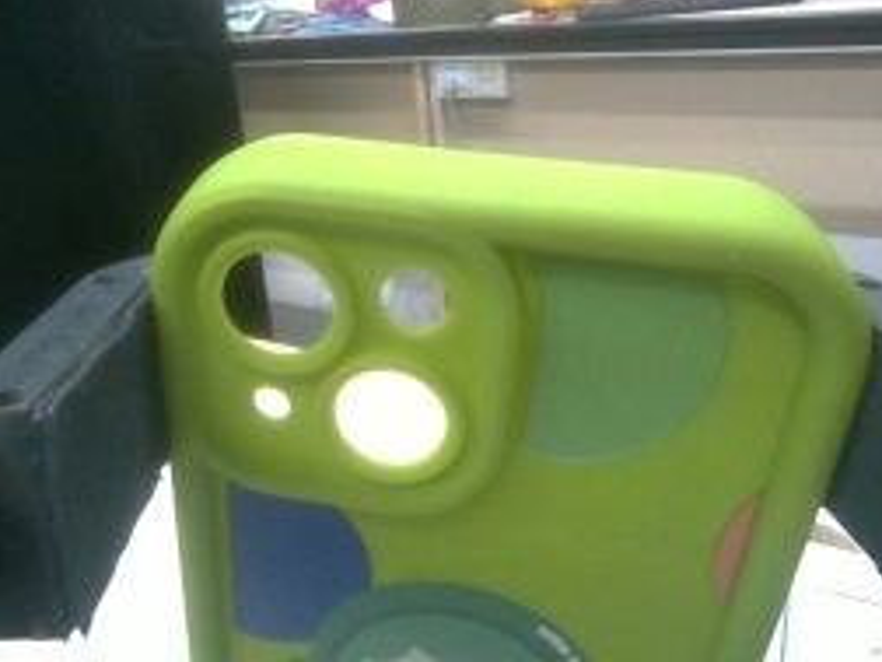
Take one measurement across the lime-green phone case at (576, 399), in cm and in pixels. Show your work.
Real size ≈ 6.7 cm
Opposite edges: (169, 399), (855, 399)
Apparent size = 855 - 169 = 686 px
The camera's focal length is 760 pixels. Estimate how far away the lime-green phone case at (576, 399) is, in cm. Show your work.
Depth = focal length × real size / apparent size = 760 × 6.7 / 686 = 7.4 cm
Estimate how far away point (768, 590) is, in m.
0.076
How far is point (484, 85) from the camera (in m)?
1.687
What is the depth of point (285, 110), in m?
2.006
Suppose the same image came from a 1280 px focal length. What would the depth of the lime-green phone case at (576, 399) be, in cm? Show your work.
Depth = focal length × real size / apparent size = 1280 × 6.7 / 686 = 12.5 cm
